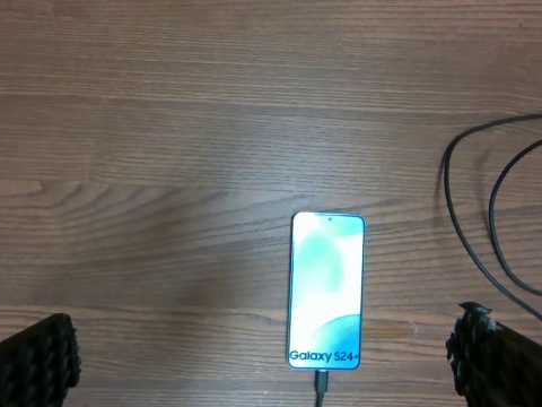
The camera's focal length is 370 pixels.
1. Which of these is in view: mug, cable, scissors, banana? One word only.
Cable
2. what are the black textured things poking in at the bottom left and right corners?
They're the gripper's fingers.
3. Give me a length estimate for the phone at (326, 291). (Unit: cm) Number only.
15.6
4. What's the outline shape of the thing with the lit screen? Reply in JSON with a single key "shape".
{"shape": "rounded rectangle"}
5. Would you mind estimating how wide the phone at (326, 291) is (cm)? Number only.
7.3
